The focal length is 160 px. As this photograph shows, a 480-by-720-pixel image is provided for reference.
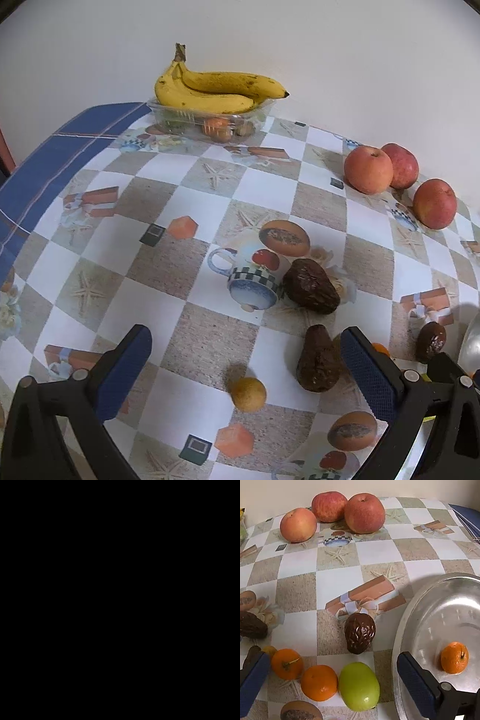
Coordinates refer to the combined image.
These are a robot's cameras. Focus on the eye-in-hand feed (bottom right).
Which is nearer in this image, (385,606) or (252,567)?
(385,606)

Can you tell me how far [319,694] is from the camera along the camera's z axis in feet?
0.426

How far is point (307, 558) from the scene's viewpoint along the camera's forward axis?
25.1 centimetres

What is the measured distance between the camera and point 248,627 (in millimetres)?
170

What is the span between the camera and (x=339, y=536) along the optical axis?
283 millimetres

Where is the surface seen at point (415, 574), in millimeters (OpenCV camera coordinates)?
(82, -37, 222)

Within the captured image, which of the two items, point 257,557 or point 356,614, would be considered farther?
point 257,557

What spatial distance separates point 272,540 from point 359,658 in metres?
0.311

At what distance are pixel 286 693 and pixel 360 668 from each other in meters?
0.098

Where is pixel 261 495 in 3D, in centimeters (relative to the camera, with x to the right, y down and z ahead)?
(-24.2, -28.5, 29.3)

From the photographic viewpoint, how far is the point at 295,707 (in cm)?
14.2

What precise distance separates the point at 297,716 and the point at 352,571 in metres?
0.206

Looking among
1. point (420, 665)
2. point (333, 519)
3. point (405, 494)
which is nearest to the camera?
point (420, 665)

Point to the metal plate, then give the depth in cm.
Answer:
[411,611], 16.6 cm

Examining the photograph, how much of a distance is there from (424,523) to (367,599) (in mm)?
240

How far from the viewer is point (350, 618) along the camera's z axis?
0.559 ft

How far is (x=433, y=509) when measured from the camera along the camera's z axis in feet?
1.077

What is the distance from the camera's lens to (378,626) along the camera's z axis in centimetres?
19.3
